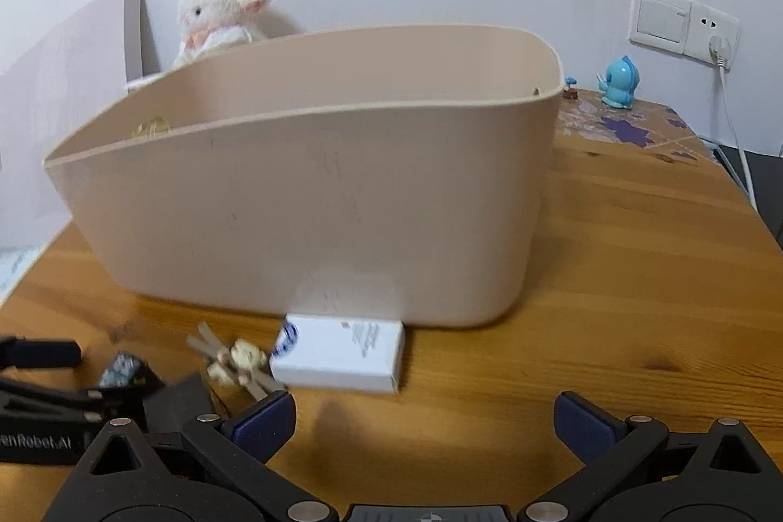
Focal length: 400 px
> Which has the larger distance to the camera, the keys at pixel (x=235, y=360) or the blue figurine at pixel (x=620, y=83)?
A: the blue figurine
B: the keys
A
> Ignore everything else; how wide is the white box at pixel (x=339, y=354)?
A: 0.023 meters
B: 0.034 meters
B
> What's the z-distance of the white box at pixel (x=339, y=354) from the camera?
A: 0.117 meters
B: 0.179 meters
B
